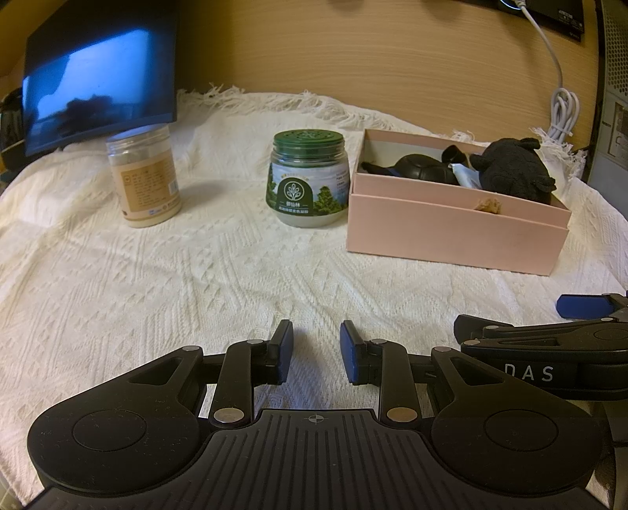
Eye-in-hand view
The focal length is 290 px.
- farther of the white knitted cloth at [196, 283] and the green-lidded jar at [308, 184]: the green-lidded jar
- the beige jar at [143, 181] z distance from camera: 23.1 cm
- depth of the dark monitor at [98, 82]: 34.2 cm
